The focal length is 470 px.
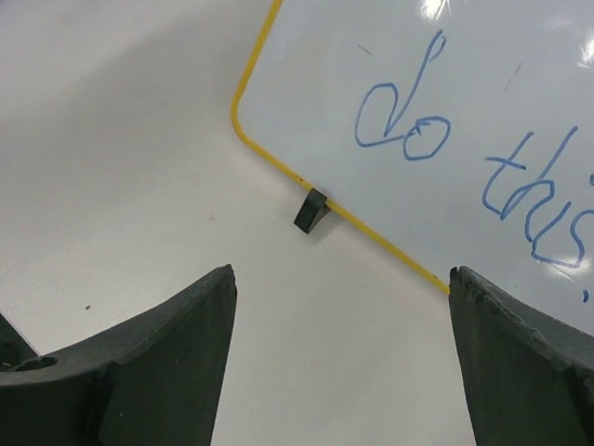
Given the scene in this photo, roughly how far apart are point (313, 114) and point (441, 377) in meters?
0.21

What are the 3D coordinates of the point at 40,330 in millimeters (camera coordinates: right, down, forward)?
(-167, 71, 325)

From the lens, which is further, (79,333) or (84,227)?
(84,227)

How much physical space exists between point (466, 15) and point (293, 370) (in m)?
0.25

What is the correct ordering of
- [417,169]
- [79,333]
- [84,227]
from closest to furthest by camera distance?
[417,169], [79,333], [84,227]

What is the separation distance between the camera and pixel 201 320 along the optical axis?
0.379 feet

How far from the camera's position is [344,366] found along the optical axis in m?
0.33

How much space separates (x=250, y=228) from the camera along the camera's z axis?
1.184 feet

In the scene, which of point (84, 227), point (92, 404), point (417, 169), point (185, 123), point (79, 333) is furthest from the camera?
point (185, 123)

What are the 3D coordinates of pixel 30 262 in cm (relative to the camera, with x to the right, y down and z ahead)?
(-18.2, 2.7, 34.2)

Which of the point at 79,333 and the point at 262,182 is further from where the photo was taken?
the point at 262,182

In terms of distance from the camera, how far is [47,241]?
349 millimetres

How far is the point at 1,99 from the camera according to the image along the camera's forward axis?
1.281 ft

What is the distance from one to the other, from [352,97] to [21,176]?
251 millimetres

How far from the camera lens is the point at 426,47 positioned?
0.27 m

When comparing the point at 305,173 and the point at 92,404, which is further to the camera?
the point at 305,173

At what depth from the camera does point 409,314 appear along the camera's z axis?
34.1 cm

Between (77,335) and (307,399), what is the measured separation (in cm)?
15.9

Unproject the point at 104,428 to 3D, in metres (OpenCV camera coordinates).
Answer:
(-0.028, 0.030, 0.072)

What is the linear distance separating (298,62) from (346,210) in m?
0.11

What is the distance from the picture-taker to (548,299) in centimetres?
28.8

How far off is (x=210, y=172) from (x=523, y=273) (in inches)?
9.53

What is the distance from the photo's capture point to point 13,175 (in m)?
0.37
